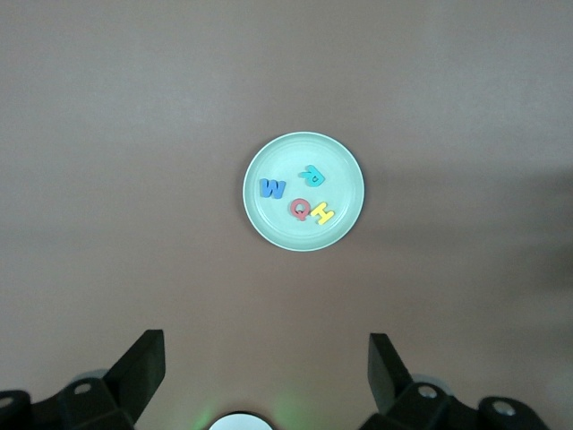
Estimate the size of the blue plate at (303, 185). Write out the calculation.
Real size ≈ 19.8 cm
Edges: (250, 218), (357, 164)
Size in pixels = sqrt((357 - 250)^2 + (218 - 164)^2) = 120 px
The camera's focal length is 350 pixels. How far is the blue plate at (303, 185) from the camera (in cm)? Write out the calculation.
Depth = focal length * real size / size in pixels = 350 * 19.8 / 120 = 57.8 cm
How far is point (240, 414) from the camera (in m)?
0.67
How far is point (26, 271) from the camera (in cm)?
61.8
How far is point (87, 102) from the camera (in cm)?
55.6
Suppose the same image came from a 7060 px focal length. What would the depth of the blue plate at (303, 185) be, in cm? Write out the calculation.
Depth = focal length * real size / size in pixels = 7060 * 19.8 / 120 = 1164.9 cm
